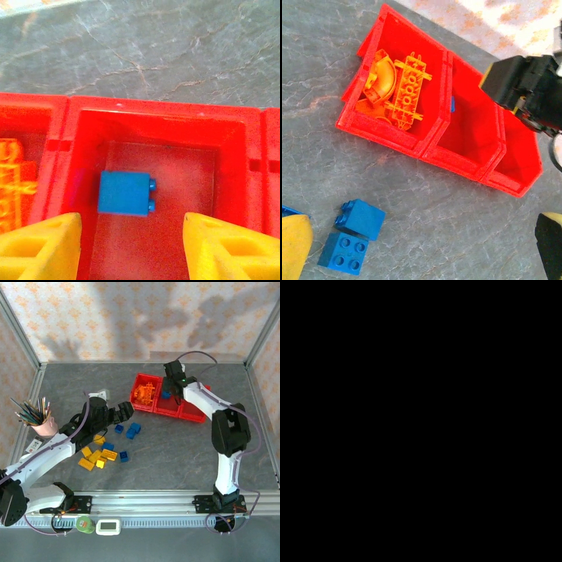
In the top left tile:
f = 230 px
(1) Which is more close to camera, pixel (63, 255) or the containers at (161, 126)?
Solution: pixel (63, 255)
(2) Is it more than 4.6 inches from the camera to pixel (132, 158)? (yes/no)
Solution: yes
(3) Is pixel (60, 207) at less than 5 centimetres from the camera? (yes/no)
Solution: no
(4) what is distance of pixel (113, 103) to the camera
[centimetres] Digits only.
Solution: 14.5
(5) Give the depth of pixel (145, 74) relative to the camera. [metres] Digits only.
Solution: 0.237
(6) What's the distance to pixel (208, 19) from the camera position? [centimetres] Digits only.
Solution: 24.7
